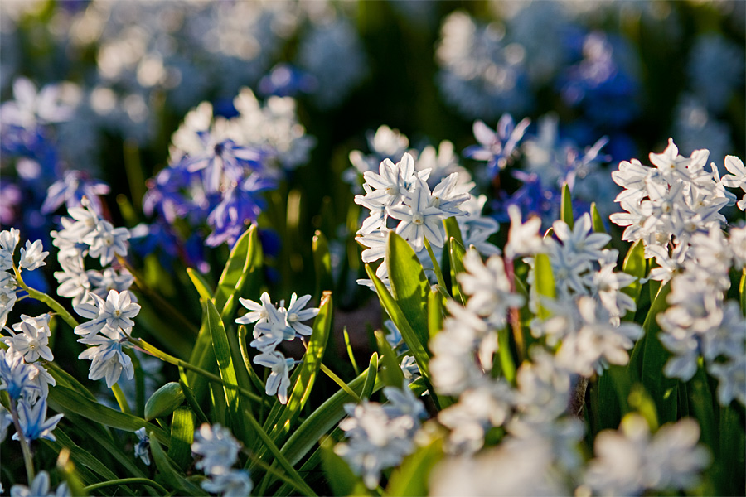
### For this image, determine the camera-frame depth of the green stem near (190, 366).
386 millimetres

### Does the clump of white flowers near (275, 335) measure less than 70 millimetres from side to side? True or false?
true

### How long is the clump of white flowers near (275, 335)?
46 millimetres

